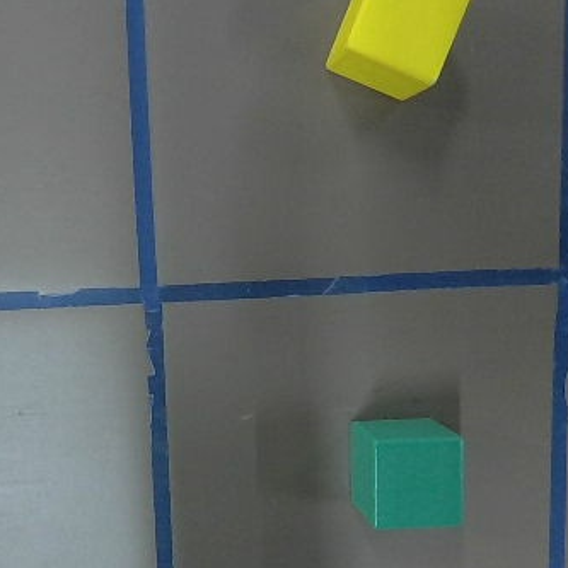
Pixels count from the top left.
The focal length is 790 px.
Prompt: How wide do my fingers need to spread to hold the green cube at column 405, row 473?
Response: Approximately 63 mm

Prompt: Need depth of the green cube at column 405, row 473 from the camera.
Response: Approximately 416 mm

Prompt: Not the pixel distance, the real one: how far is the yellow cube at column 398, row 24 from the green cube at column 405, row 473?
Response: Approximately 226 mm

